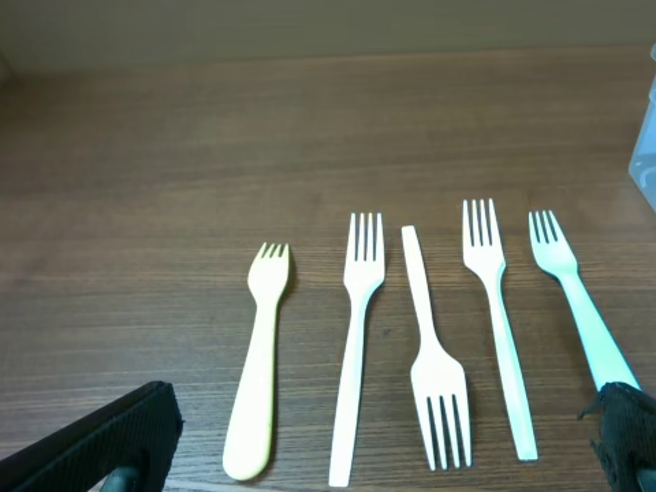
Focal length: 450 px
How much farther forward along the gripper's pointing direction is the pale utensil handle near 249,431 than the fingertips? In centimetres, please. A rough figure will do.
9 centimetres

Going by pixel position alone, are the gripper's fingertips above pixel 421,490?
Yes

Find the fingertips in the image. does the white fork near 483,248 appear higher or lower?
Higher

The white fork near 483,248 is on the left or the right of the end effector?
Right

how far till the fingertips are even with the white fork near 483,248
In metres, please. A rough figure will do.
0.20 metres

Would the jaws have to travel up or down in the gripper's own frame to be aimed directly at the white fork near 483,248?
Down

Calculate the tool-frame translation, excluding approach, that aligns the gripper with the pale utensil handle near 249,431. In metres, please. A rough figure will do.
0.07 metres to the left, then 0.11 metres down

